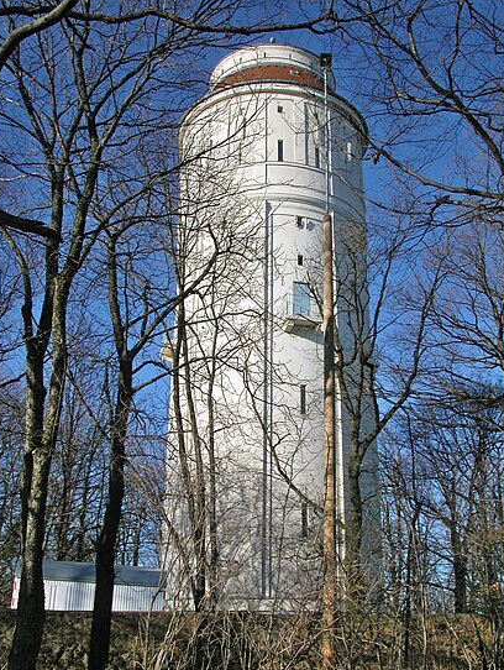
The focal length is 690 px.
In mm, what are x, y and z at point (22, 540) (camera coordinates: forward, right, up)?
(8953, -2967, -2662)

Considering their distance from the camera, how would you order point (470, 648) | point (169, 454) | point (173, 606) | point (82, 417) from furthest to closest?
point (82, 417) > point (169, 454) > point (470, 648) > point (173, 606)

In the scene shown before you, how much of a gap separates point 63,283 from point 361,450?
948cm

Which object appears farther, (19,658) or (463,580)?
(463,580)

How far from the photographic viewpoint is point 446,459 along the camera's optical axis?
58.0 feet

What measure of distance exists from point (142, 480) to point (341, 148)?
232 inches

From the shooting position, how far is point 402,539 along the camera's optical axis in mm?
11532

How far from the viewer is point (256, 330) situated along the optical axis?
2180cm

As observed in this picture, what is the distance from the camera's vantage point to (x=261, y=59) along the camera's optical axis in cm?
2481

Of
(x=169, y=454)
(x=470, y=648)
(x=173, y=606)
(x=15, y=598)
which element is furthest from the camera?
(x=15, y=598)

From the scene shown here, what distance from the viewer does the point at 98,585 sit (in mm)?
11949

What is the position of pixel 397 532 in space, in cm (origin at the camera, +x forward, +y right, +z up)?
(1152, 244, -330)

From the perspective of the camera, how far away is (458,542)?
12.9 metres

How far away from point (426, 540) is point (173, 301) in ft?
19.6

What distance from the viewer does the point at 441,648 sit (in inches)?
473

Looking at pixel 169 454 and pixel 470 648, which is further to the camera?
pixel 169 454

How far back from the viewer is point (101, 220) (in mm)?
9325

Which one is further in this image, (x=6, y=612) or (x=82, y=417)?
(x=82, y=417)

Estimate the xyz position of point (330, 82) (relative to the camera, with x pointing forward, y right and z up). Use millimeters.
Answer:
(23126, 2655, 8551)

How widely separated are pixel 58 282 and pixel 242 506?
1270 centimetres

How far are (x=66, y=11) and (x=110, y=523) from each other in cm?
907

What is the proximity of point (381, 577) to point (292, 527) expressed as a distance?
11.0m

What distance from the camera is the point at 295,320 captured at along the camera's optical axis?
22.5m
